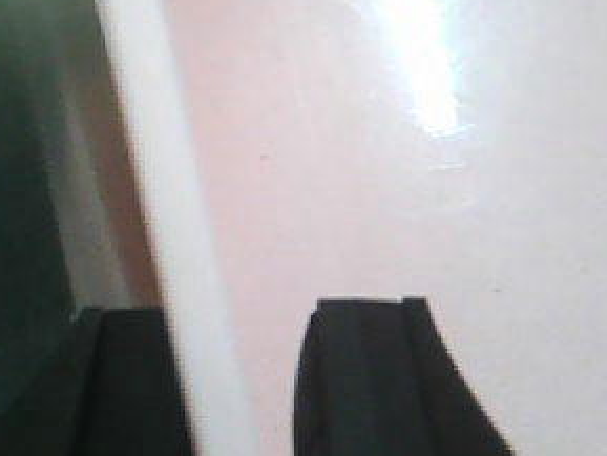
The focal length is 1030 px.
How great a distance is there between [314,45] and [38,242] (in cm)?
7.4

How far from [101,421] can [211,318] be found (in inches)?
0.53

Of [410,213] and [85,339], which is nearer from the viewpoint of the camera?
[85,339]

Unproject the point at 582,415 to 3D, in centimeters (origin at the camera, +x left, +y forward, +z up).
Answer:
(-5.3, 20.6, -3.5)

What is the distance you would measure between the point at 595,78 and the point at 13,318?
128 millimetres

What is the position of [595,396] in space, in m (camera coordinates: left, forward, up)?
(-0.055, 0.206, -0.031)

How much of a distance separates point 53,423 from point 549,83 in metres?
0.138

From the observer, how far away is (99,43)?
9.54 inches

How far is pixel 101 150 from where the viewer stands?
0.240m

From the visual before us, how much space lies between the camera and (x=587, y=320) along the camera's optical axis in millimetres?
205

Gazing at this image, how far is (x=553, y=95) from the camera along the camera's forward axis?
0.201 metres

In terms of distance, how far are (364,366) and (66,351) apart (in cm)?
2.9

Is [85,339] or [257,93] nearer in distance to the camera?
[85,339]

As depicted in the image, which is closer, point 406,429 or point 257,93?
point 406,429

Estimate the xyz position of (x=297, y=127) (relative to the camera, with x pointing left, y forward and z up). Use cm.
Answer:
(0.1, 20.5, 2.0)

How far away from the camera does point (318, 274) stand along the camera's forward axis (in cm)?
20.5

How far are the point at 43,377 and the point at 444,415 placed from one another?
3.7 centimetres

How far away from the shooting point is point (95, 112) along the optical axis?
9.52 inches

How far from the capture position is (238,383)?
9.2cm

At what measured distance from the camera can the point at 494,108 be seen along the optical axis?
0.661ft

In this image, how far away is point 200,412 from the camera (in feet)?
0.298
